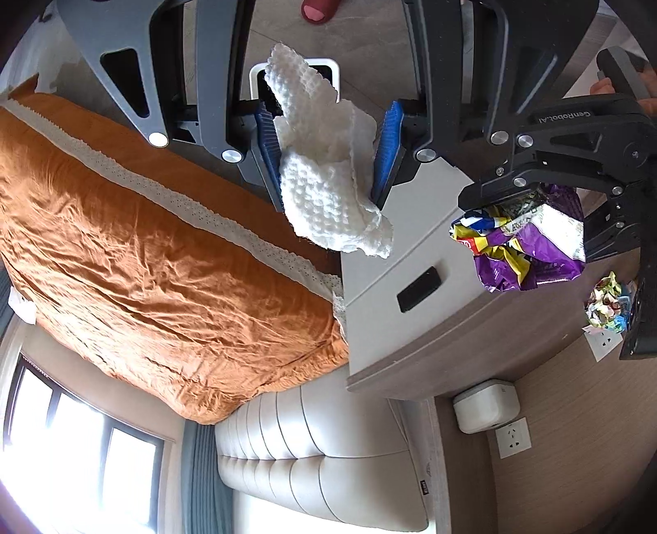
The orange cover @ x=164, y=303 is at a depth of 635 mm.
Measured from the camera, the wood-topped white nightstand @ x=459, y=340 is 261 mm away.
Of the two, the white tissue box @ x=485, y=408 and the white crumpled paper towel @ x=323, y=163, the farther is the white tissue box.
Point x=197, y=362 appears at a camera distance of 872 mm.
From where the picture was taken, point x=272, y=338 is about 718 mm away.
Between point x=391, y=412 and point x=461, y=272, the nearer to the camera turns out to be point x=461, y=272.
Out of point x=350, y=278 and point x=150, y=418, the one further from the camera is point x=150, y=418.
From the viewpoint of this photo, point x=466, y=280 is 273 mm away.
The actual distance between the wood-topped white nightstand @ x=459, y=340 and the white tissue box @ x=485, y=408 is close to 249 mm.
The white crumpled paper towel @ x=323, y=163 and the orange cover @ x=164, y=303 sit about 752 mm from each other.
